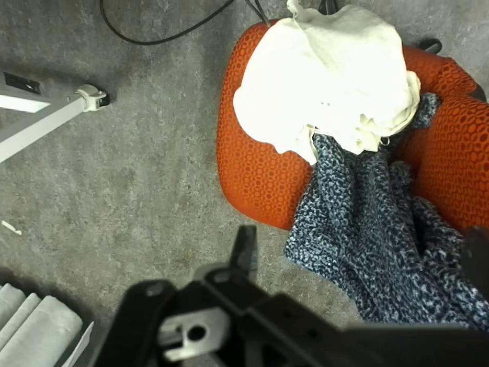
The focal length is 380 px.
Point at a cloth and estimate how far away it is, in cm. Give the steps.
Pixel: (330, 85)
Opposite edges: (257, 45), (404, 126)
Apparent span = √((404 - 257)² + (126 - 45)²) = 168 px
Real span ≈ 34.2 cm
Distance = focal length · real span / apparent span = 380 · 34.2 / 168 = 77.4 cm
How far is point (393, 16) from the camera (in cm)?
119.9
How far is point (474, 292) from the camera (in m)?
0.452
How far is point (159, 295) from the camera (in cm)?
10.5
